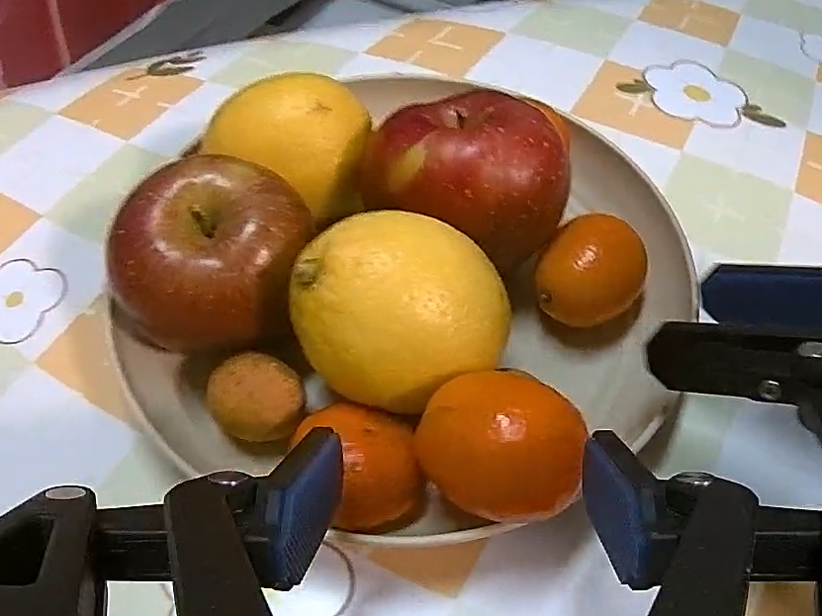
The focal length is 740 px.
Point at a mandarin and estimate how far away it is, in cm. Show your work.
Pixel: (502, 444)
Opposite edges: (500, 370), (500, 520)
Size in the image = 520 − 370 = 150 px
Physical size ≈ 3.7 cm
Depth = focal length × physical size ÷ size in the image = 740 × 3.7 ÷ 150 = 18.3 cm
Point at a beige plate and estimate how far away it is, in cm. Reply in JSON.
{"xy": [618, 187], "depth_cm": 27.6}
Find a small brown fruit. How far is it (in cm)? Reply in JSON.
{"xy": [254, 396], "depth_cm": 20.1}
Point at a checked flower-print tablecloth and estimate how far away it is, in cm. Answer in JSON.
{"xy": [772, 118], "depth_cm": 34.6}
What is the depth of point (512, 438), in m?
0.17
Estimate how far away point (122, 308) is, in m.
0.20
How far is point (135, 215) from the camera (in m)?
0.20
